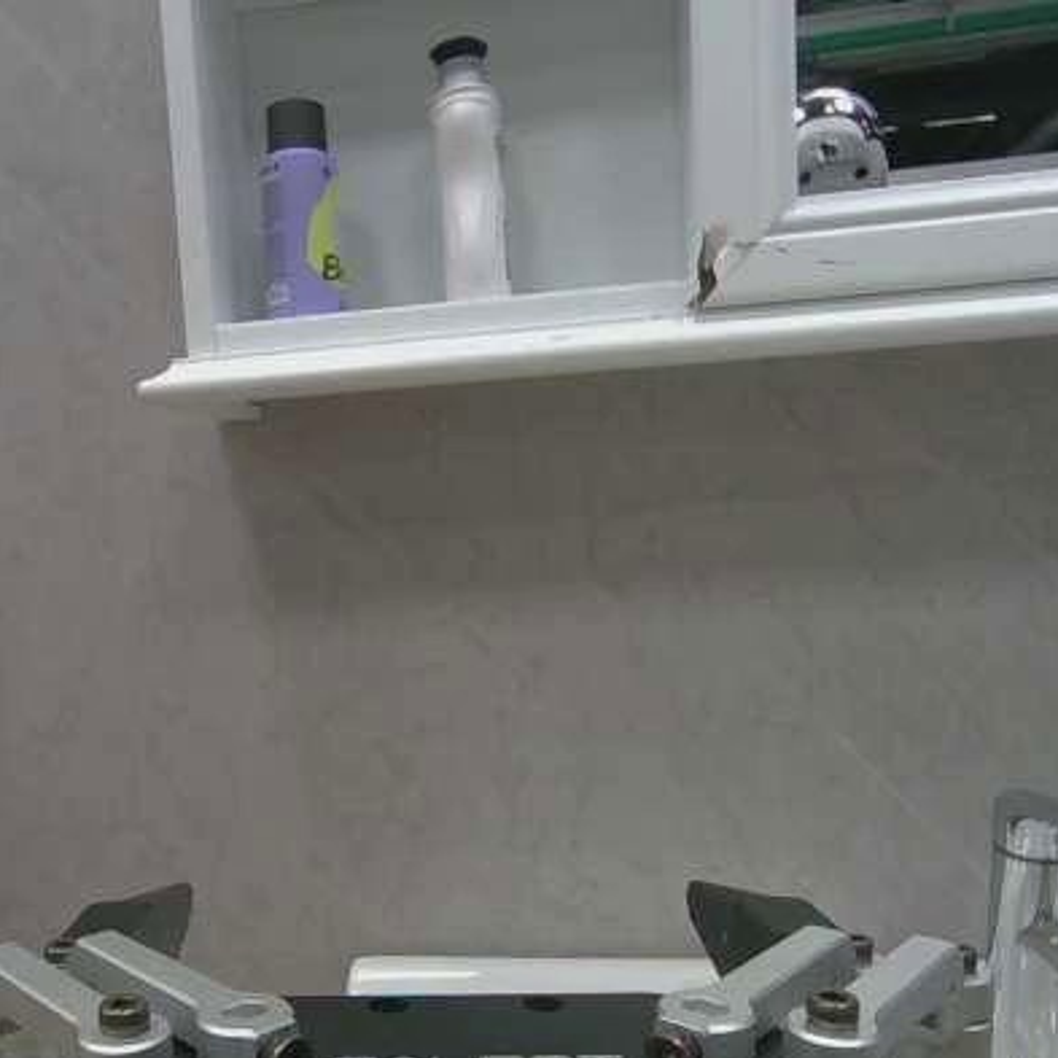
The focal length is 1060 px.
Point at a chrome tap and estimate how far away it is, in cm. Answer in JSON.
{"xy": [1043, 1000], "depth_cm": 55.9}
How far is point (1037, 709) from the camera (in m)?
0.62
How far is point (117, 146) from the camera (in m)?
0.69
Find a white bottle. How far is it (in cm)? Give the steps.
Position in the image: (464, 168)
Endpoints: (434, 170), (501, 167)
Apparent span = √((501 − 434)² + (170 − 167)²) = 67 px
Actual span ≈ 3.8 cm
Depth = focal length × actual span ÷ apparent span = 1060 × 3.8 ÷ 67 = 60.1 cm
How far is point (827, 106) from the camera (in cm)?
52.7
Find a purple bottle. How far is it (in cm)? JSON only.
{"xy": [297, 214], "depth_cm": 59.0}
